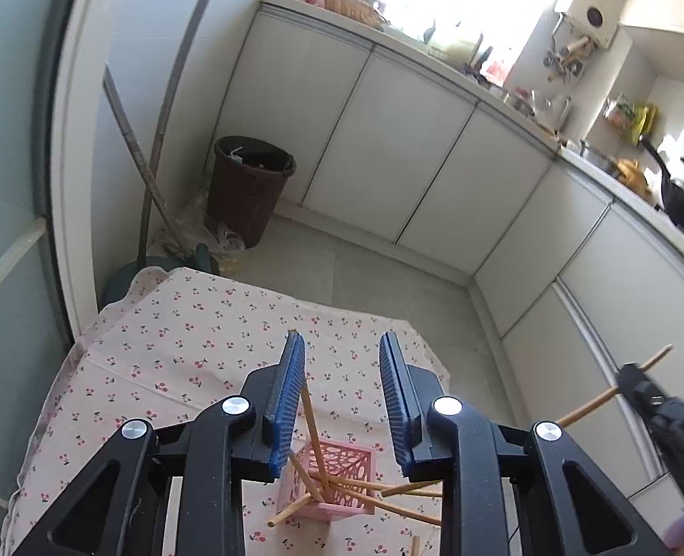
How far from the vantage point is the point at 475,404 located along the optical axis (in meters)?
0.958

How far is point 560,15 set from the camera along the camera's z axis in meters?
1.026

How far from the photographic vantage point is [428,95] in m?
0.973

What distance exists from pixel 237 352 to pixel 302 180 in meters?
0.852

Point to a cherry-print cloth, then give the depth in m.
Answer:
[169,351], 0.414 m

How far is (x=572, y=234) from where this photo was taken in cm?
91.7

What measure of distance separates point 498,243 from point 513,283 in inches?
9.10

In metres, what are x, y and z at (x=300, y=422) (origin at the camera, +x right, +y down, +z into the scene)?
(-0.056, 0.195, 0.423)

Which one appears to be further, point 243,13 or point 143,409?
point 243,13

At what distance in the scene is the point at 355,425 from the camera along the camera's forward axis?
45.0 centimetres

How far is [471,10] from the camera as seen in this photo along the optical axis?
1.182m

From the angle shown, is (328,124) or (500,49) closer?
(328,124)

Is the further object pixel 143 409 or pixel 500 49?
pixel 500 49

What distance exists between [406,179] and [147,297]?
96.5cm

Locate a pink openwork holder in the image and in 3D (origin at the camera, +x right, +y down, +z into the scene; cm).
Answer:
(344, 483), at (0.2, 21.0, 29.9)

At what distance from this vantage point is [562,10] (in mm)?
987

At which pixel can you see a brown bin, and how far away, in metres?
(251, 182), 0.884 metres

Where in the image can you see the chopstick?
(595, 404)

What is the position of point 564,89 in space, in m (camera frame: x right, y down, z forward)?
(1.195, -0.988, 1.304)

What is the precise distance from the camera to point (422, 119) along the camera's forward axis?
1026 millimetres

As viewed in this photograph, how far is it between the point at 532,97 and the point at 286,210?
1251mm
